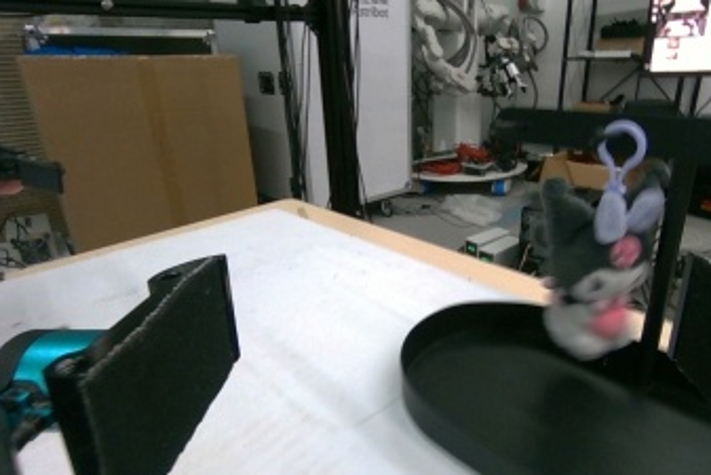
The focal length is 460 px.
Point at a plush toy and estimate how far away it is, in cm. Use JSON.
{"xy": [600, 237], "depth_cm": 27.2}
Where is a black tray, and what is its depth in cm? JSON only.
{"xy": [579, 440], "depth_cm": 29.0}
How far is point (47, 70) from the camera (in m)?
1.549
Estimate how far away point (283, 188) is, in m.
2.465
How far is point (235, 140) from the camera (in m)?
2.001
